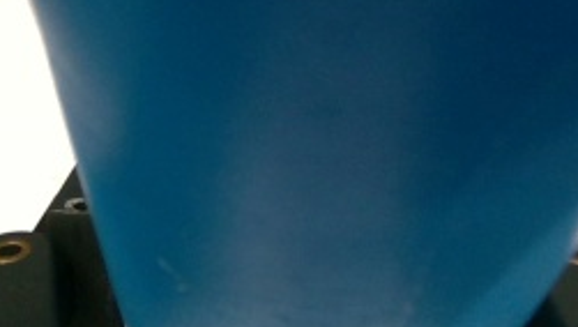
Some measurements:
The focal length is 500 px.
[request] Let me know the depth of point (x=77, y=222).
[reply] Roughly 8.1 centimetres
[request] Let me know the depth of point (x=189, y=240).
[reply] Roughly 5.5 centimetres
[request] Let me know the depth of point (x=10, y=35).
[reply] Roughly 29.0 centimetres
